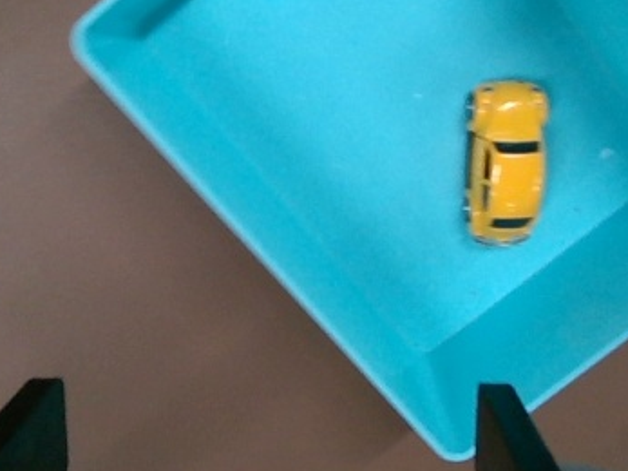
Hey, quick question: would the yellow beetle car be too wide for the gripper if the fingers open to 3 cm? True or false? true
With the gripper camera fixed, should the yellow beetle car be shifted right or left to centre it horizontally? left
